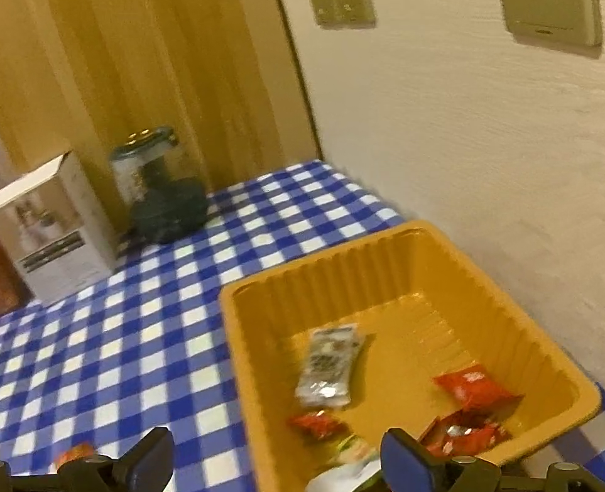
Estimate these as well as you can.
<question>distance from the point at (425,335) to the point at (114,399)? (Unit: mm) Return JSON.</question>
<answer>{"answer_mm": 318}</answer>
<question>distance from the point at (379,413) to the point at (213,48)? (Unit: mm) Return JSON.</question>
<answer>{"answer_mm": 629}</answer>
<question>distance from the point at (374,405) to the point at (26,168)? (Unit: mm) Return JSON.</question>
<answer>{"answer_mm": 673}</answer>
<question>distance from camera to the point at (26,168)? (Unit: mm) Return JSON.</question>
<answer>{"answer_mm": 692}</answer>
